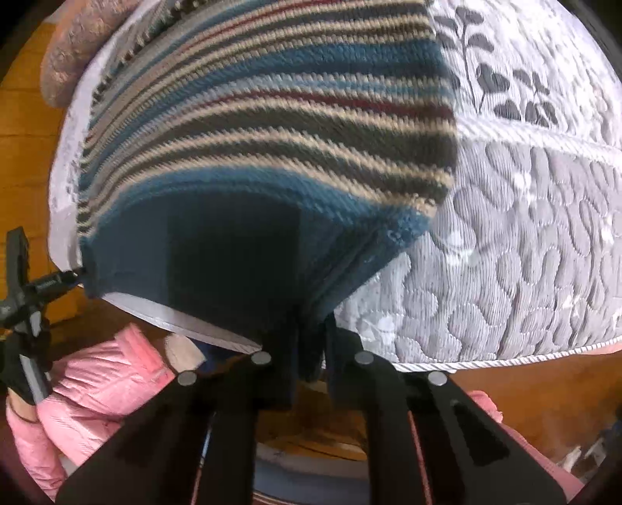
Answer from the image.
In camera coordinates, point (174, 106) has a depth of 16.4 centimeters.
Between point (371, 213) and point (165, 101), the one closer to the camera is point (371, 213).
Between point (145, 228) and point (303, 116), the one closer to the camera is point (303, 116).
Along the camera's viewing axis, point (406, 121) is 11.5 centimeters out.
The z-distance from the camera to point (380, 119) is 11.8 centimeters.
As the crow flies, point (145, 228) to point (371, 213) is 20.4 centimeters.
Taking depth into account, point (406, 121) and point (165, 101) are 22.0 centimeters apart.
